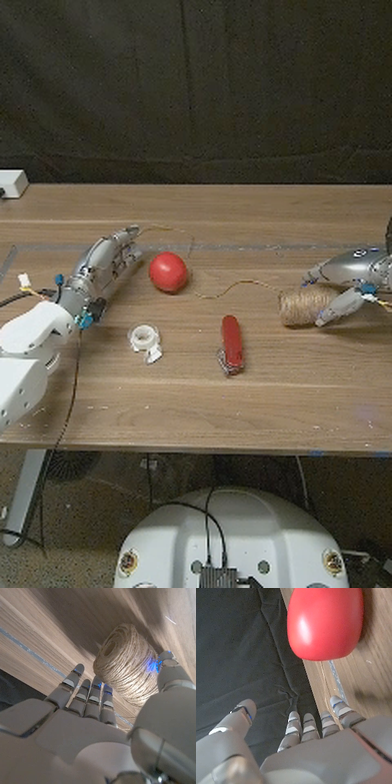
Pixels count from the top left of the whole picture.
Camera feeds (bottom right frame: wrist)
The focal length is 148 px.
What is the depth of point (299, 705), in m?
0.52
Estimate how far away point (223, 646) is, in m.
0.61
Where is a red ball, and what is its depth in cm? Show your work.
Location: (325, 618)
Edge pixels: (287, 620), (362, 620)
Size in the image = 362 - 287 = 75 px
Real size ≈ 6.7 cm
Depth = focal length · real size / size in the image = 148 · 6.7 / 75 = 13.2 cm
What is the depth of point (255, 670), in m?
0.56
